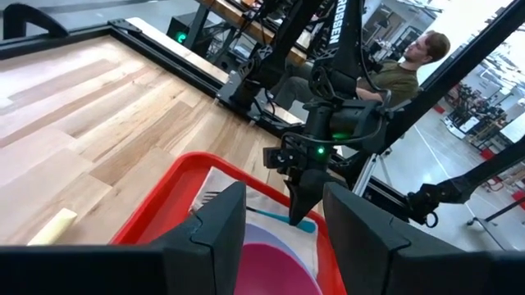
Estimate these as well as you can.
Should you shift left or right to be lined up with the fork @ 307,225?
right
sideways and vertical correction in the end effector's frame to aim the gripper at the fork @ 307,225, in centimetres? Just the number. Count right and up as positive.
[7.1, -25.7]
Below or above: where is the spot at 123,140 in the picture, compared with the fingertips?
above
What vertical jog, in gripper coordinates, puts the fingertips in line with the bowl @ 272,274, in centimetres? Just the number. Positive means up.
-20.9
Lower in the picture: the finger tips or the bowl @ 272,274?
the bowl @ 272,274
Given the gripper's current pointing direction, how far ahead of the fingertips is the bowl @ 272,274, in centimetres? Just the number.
16.5
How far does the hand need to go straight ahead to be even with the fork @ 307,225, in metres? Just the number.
0.335
